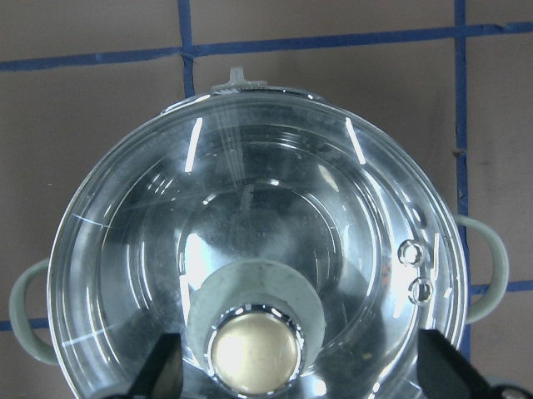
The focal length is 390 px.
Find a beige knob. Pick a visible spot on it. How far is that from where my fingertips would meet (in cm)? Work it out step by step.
Where the fingertips would meet: pixel (296, 338), depth ≈ 16.0 cm
Beige knob: pixel (254, 354), depth ≈ 16.5 cm
Ahead = object depth - fingertip depth = 16.5 - 16.0 = 0.5 cm
Right of the fingertips ≈ -1.8 cm
Down from the fingertips ≈ 0.8 cm
Total distance = √(ahead² + right² + down²) = √(0.5² + (-1.8)² + 0.8²) = 2.0 cm
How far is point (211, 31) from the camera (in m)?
0.338
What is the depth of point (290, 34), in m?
0.338
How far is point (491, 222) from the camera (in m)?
0.359
